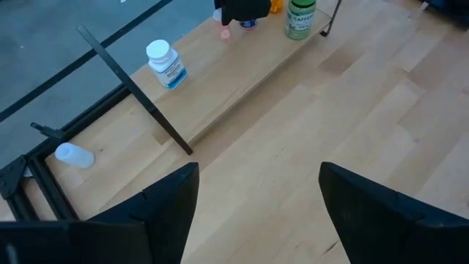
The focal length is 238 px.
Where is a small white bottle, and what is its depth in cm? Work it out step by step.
Pixel: (74, 155)
Opposite edges: (71, 165), (78, 146)
Size in pixels = sqrt((78 - 71)**2 + (165 - 146)**2) = 20 px
Actual size ~ 3.6 cm
Distance = focal length * actual size / size in pixels = 238 * 3.6 / 20 = 42.8 cm
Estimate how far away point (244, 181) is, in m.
0.43
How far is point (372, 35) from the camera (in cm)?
52.6
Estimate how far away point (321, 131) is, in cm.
45.0
